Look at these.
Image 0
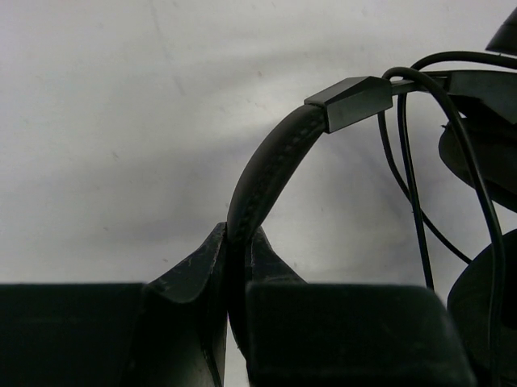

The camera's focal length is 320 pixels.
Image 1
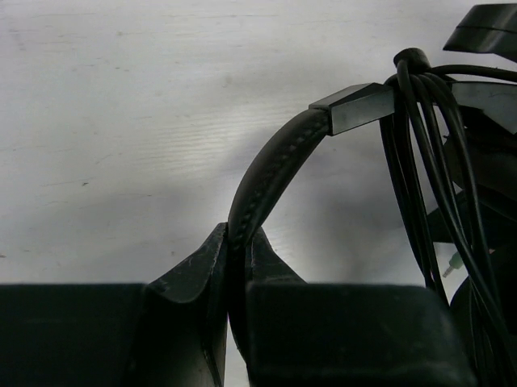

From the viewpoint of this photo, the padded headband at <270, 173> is 0.108 meters away.
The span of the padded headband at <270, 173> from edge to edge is 0.016 meters.
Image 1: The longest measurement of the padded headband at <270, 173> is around 0.055 meters.
